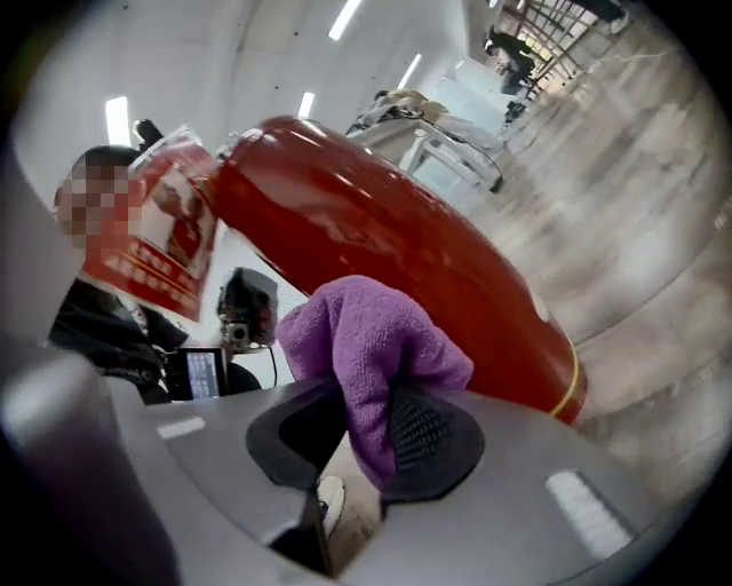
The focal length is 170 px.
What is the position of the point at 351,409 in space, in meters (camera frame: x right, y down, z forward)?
(-0.010, 0.064, 0.082)

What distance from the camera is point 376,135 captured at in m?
0.708

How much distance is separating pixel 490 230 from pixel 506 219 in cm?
8.1

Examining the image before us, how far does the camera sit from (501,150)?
1.208m

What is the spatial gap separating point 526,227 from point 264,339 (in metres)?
0.675

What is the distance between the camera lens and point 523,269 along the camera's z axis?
1.036 feet

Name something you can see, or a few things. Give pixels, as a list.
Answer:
- cloth (372, 345)
- red cylinder (400, 242)

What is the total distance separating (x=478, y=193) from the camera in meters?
1.141

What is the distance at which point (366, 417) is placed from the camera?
3.17 inches

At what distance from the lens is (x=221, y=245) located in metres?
2.332

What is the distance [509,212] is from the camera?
511 mm

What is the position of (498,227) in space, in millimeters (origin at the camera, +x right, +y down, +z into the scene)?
(474, -234, 539)

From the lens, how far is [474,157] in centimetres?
87.5
